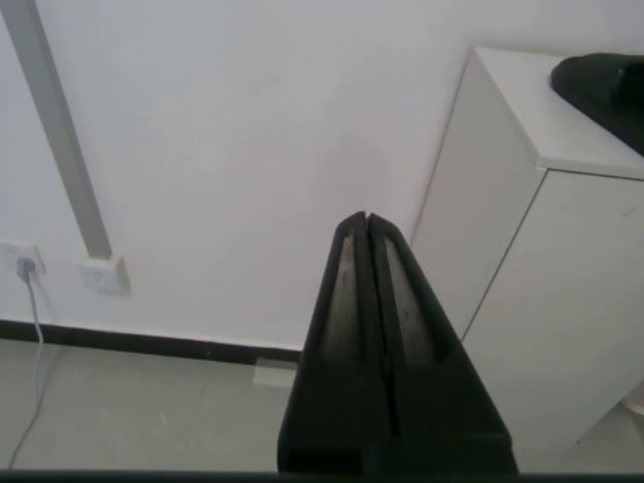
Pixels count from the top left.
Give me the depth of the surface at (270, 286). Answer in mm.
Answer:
about 916 mm
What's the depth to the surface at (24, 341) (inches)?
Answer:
about 41.6 in
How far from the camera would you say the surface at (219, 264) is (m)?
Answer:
about 0.881 m
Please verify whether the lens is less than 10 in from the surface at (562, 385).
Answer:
no
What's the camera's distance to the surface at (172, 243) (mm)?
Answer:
about 848 mm
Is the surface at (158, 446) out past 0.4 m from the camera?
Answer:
yes
